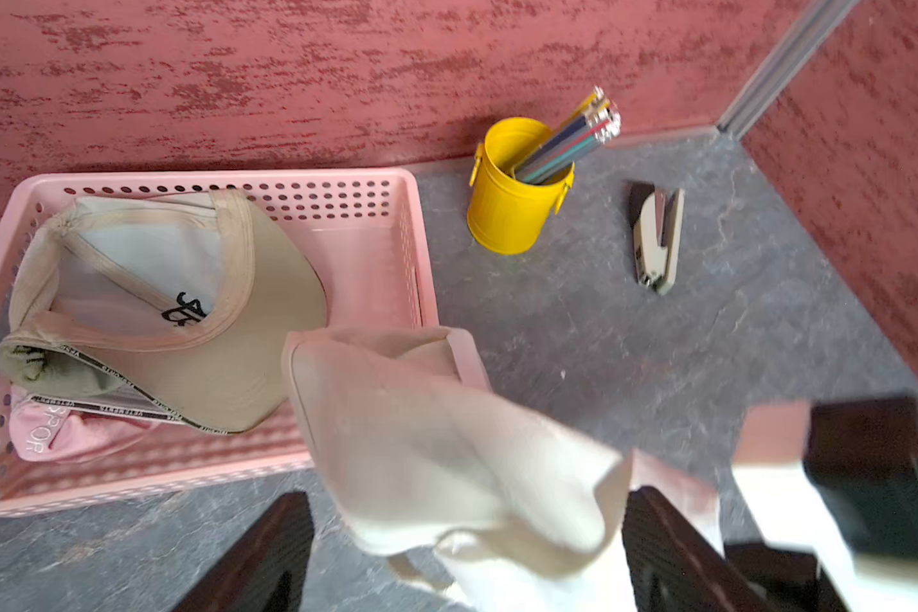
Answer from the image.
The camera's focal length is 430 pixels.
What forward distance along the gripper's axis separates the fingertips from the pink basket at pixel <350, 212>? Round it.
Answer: The pink basket at pixel <350, 212>: 39 cm.
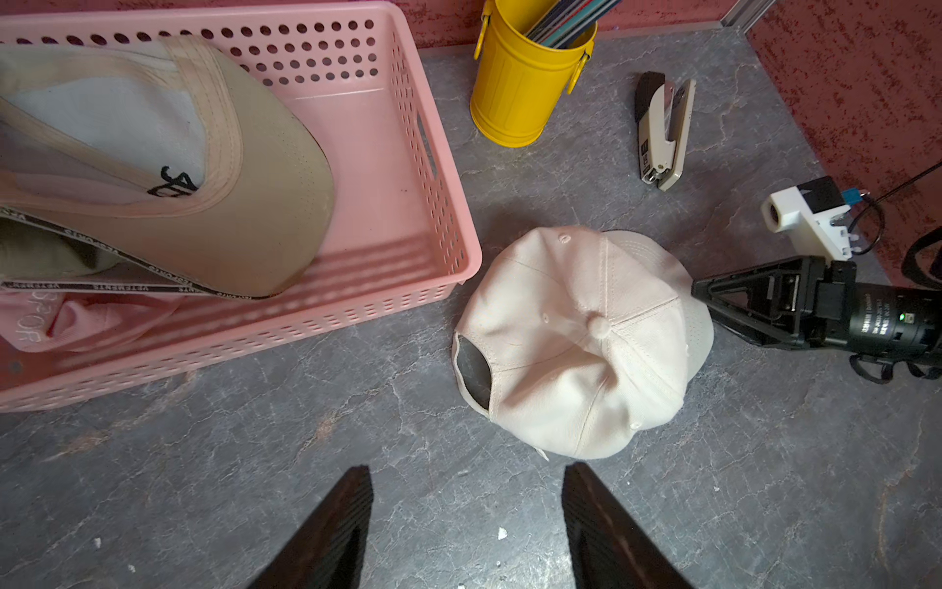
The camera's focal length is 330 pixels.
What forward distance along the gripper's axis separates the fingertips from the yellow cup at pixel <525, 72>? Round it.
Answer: The yellow cup at pixel <525, 72>: 29 cm.
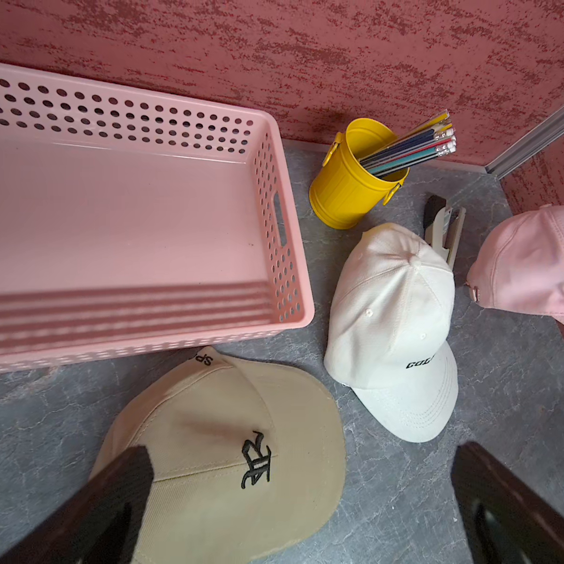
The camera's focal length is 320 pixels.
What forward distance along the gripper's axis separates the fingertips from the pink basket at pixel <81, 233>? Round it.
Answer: The pink basket at pixel <81, 233>: 26 cm.
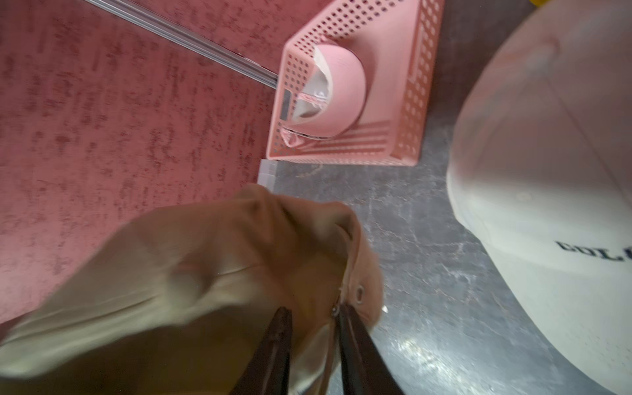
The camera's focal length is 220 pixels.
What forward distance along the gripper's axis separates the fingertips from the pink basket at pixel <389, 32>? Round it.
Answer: The pink basket at pixel <389, 32>: 38 cm.
